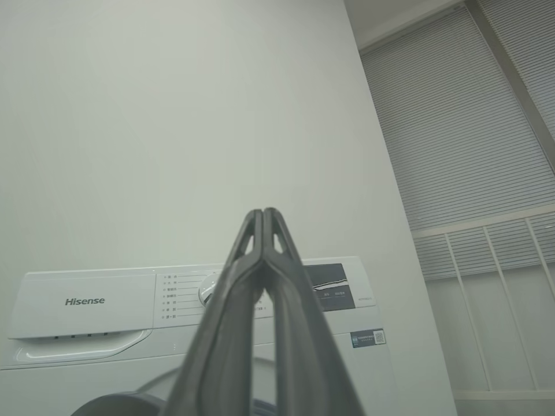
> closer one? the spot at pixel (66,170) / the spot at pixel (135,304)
spot at pixel (135,304)
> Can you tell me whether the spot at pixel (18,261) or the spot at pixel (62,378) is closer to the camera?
spot at pixel (62,378)
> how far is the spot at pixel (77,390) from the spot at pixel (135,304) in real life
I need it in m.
0.130
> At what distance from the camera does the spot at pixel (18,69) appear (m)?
1.061
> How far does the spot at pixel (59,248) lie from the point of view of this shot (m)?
0.836
